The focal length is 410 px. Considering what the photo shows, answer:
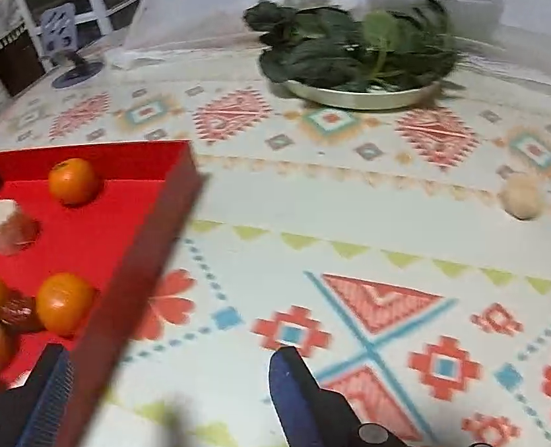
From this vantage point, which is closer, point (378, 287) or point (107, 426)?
point (107, 426)

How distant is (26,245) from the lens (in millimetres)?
247

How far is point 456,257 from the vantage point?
21.9 cm

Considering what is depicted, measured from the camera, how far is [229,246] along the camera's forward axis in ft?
0.781

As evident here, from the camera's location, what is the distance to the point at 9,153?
0.962 ft

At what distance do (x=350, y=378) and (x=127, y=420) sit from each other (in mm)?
104

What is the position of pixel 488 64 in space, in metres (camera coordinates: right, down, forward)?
(0.251, -0.175, 0.389)

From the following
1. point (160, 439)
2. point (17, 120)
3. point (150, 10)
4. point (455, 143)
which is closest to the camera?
point (160, 439)

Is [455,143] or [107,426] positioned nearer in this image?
[107,426]

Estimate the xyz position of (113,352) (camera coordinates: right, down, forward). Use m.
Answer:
(-0.078, 0.064, 0.182)

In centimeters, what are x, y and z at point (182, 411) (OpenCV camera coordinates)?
(-3.8, 8.5, 16.5)

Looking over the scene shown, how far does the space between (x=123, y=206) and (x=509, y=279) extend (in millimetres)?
255

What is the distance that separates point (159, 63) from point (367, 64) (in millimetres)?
280

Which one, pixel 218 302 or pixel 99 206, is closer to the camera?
pixel 218 302

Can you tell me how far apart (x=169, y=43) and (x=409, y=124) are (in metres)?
0.337

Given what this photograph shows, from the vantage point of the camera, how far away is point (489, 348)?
6.95 inches

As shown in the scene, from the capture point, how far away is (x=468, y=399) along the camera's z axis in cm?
15.9

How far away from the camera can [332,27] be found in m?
0.326

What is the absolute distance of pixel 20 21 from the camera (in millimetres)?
1255

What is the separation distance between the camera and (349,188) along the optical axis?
26.8 centimetres

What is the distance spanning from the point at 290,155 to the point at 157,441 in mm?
215

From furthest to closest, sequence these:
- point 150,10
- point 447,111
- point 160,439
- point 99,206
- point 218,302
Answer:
point 150,10 > point 447,111 > point 99,206 > point 218,302 > point 160,439

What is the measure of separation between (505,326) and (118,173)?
0.909ft
